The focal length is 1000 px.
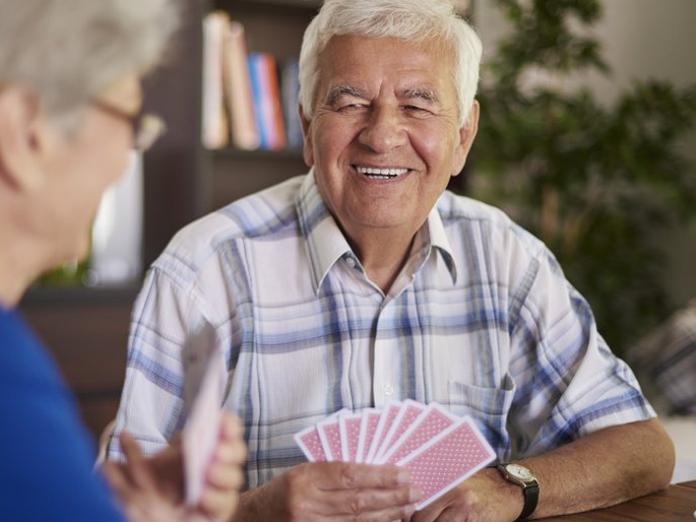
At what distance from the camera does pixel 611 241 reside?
4221mm

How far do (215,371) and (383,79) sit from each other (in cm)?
107

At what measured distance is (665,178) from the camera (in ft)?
13.1

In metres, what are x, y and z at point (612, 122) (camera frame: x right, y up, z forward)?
(1.09, 0.57, 4.14)

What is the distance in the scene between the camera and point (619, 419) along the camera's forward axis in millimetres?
1723

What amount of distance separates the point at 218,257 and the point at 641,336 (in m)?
3.09

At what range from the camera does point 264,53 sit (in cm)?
422

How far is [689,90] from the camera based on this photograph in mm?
4079

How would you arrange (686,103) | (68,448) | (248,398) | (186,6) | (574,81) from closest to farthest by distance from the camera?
1. (68,448)
2. (186,6)
3. (248,398)
4. (686,103)
5. (574,81)

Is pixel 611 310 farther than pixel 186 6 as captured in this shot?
Yes

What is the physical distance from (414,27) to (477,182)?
3005 mm

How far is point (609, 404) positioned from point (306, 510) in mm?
701

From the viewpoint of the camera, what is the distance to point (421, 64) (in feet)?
5.57

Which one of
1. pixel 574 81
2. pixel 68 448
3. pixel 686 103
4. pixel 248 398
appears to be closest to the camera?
pixel 68 448

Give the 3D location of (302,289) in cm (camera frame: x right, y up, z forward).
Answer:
(-8, -5, 174)

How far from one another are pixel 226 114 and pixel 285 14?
1.83 feet

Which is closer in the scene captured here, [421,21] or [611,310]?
[421,21]

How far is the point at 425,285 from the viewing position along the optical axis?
1801mm

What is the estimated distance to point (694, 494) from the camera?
5.13 feet

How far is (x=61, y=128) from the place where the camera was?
620 mm

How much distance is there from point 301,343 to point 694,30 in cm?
339

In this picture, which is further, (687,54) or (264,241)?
(687,54)

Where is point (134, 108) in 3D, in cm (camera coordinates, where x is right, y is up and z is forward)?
(-14, 10, 66)
